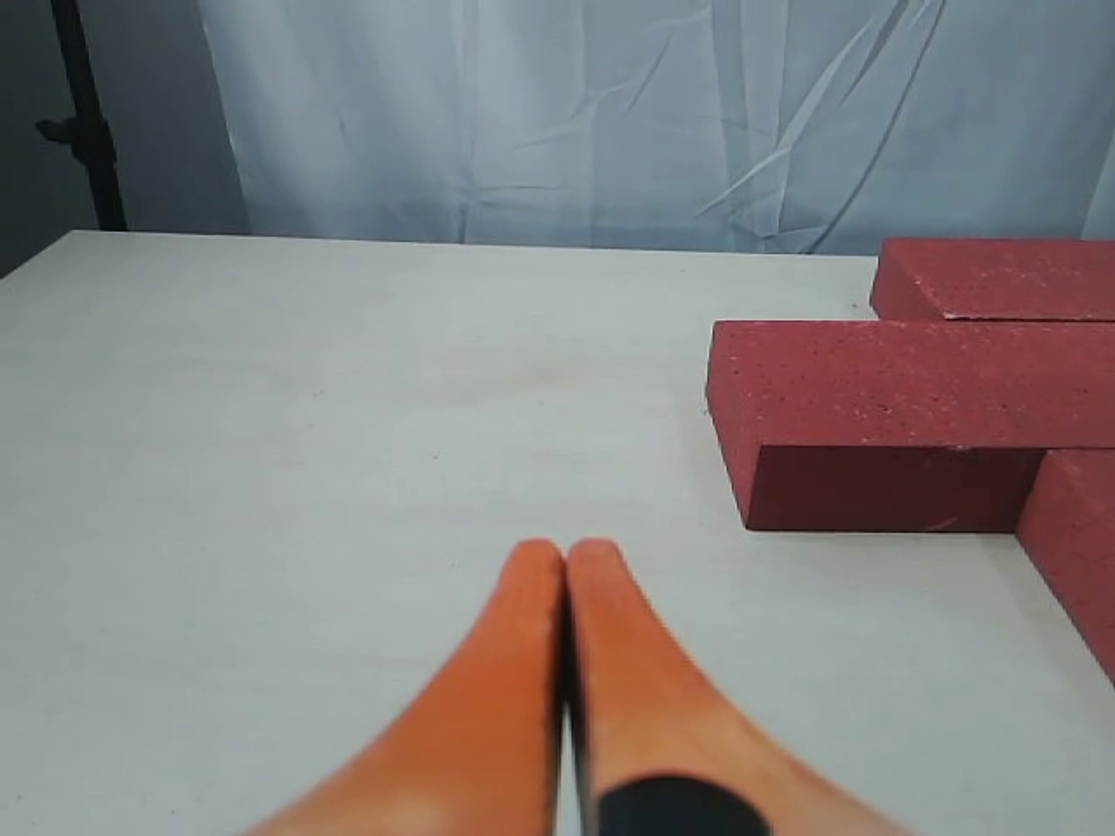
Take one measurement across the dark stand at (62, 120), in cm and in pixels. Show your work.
Real size ≈ 5.6 cm
Opposite edges: (37, 127), (102, 111)
Size in the image = sqrt((102 - 37)^2 + (127 - 111)^2) = 67 px
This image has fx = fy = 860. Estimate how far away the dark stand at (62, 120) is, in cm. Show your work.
Distance = focal length * real size / size in the image = 860 * 5.6 / 67 = 71.9 cm
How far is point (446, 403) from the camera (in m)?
0.492
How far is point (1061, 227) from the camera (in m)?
0.717
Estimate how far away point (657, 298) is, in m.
0.616
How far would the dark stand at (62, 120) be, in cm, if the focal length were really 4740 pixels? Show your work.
Distance = focal length * real size / size in the image = 4740 * 5.6 / 67 = 396.2 cm
